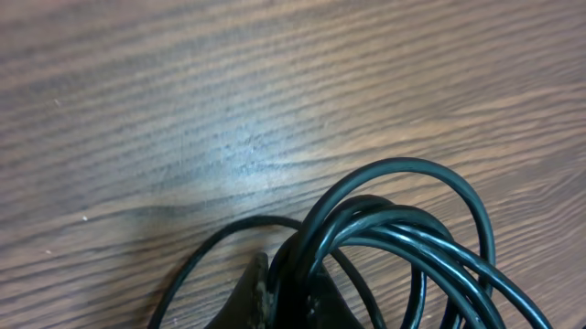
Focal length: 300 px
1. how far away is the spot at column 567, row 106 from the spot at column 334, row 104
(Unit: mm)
212 mm
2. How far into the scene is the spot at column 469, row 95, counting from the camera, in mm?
219 mm
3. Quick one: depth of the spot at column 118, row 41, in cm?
15.8 cm
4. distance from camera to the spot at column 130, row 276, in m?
0.140 m
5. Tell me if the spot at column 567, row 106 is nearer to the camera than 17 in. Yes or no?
yes
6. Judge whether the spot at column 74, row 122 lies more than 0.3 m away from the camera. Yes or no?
no
